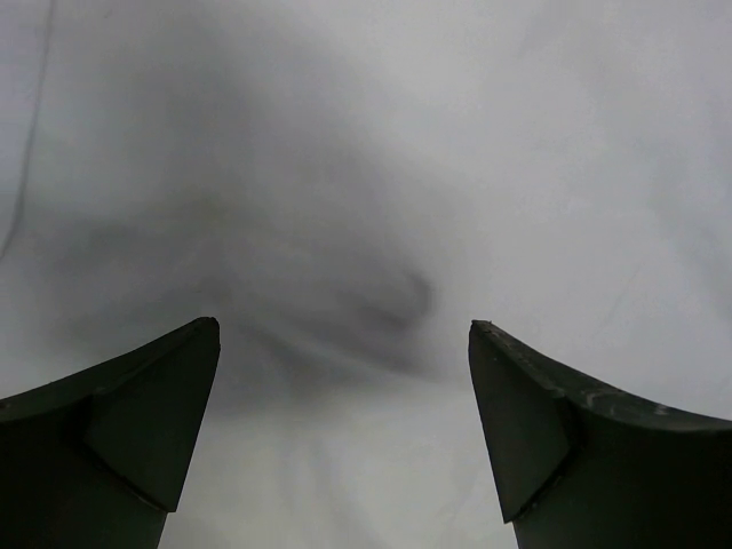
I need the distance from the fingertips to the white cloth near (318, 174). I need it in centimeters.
5.1 cm
